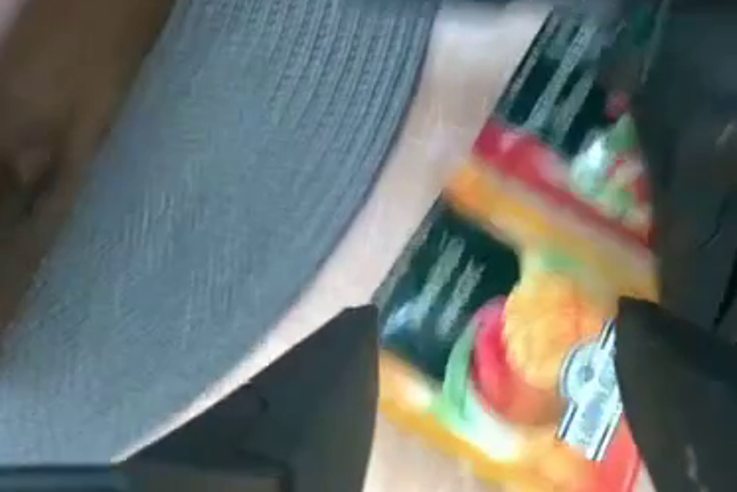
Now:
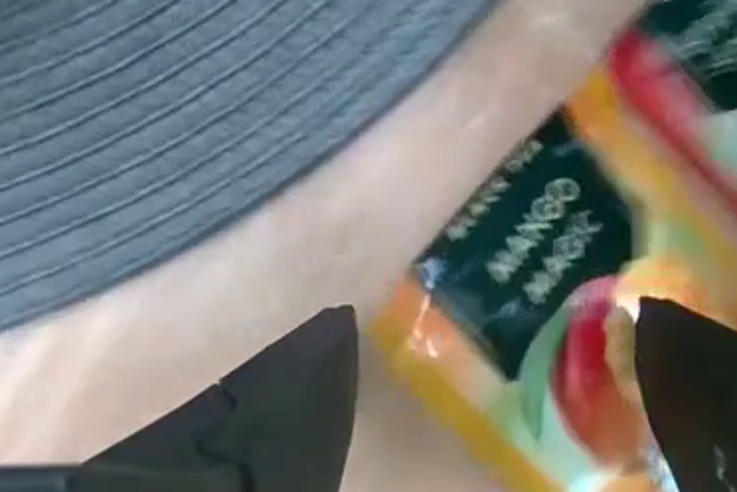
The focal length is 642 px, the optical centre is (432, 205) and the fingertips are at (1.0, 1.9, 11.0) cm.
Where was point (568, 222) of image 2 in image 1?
[463, 267]
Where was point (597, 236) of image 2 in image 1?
[485, 272]
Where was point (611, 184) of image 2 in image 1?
[495, 236]
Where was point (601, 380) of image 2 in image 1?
[506, 373]
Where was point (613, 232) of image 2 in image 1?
[501, 265]
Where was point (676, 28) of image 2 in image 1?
[522, 119]
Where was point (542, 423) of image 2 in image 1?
[465, 408]
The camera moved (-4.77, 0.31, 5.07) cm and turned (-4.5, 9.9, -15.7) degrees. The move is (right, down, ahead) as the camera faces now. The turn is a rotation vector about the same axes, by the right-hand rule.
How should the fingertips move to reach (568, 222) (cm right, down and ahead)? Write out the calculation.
Match in image 1: (463, 267)
Lens distortion: small
With the camera's turn undone = (463, 267) rotated by (4.5, -9.9, 15.7) degrees = (342, 208)
Disparity in x = 342 - 568 = -226 px
Pixels from centre = 342 - 432 = -90 px
Depth = (focal length * move right - pixels from centre * move ahead) / disparity = (642 * (-4.77) - (-90) * 5.07) / (-226) = (-3062.34 - (-456.3)) / (-226) = -2606.04 / (-226) = 11.5 cm
Right of the camera = (x - centre x) * depth / focal length = (568 - 432) * 11.5 / 642 = 2.4 cm
Down from the camera = (y - centre y) * depth / focal length = (222 - 205) * 11.5 / 642 = 0.3 cm
Offset = (right, down, depth) - fingertips = (2.4, 0.3, 11.5) - (1.0, 1.9, 11.0) = (1.4, -1.6, 0.5) cm
Between the fingers? maybe
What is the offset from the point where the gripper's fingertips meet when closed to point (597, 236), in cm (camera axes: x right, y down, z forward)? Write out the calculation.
Match in image 1: (485, 272)
Lens distortion: small
With the camera's turn undone = (485, 272) rotated by (4.5, -9.9, 15.7) degrees = (362, 219)
Disparity in x = 362 - 597 = -235 px
Pixels from centre = 362 - 432 = -70 px
Depth = (focal length * move right - pixels from centre * move ahead) / disparity = (642 * (-4.77) - (-70) * 5.07) / (-235) = (-3062.34 - (-354.9)) / (-235) = -2707.44 / (-235) = 11.5 cm
Right of the camera = (x - centre x) * depth / focal length = (597 - 432) * 11.5 / 642 = 3.0 cm
Down from the camera = (y - centre y) * depth / focal length = (236 - 205) * 11.5 / 642 = 0.6 cm
Offset = (right, down, depth) - fingertips = (3.0, 0.6, 11.5) - (1.0, 1.9, 11.0) = (2.0, -1.3, 0.5) cm
Between the fingers? maybe
